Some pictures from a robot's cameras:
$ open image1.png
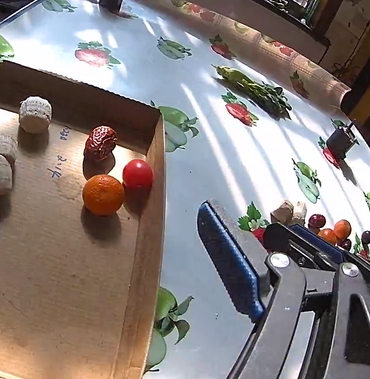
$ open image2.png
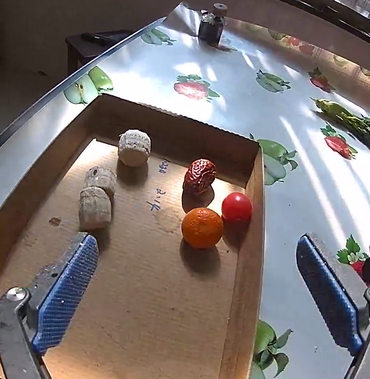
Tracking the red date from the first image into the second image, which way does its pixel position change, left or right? right
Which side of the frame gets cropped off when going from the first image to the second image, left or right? right
